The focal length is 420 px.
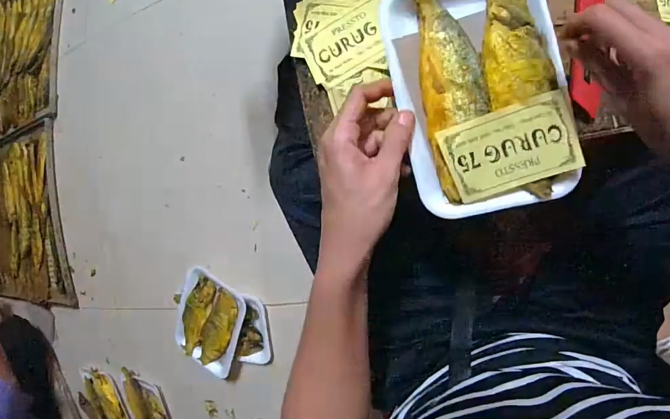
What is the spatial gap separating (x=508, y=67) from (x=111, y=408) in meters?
1.083

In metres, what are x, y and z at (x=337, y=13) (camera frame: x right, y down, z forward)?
(-0.005, -0.181, 0.358)

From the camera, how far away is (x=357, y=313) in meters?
0.323

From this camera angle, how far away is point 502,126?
0.276m

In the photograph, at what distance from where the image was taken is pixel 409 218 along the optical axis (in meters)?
0.453

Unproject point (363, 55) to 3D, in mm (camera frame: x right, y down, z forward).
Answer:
(22, -139, 358)

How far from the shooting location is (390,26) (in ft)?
0.965

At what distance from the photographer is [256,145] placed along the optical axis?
0.655 meters

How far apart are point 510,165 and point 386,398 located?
0.314m

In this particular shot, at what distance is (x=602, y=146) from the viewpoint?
376 millimetres

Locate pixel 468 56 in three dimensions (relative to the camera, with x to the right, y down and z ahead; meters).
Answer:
(0.095, -0.113, 0.280)

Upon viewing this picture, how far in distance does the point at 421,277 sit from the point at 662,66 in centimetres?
33.2

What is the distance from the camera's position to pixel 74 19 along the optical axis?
78.2 cm

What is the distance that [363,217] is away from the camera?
0.288 metres

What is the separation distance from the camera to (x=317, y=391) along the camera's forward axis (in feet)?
1.050
